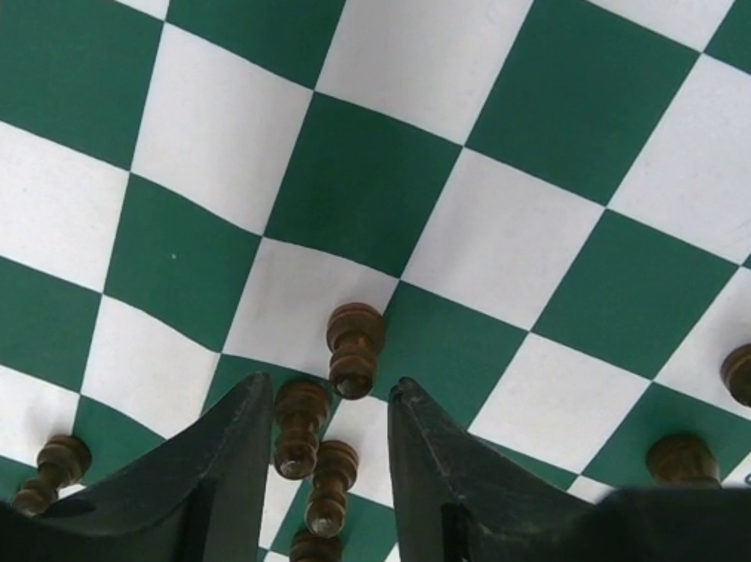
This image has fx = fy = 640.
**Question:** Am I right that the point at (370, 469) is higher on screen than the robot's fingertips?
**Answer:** No.

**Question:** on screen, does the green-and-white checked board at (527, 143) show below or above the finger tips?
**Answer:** The green-and-white checked board at (527, 143) appears above the finger tips in the picture.

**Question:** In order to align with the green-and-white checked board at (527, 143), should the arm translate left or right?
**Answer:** Hmm, right.

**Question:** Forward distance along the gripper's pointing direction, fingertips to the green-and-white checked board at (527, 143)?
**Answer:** Still 0.040m.

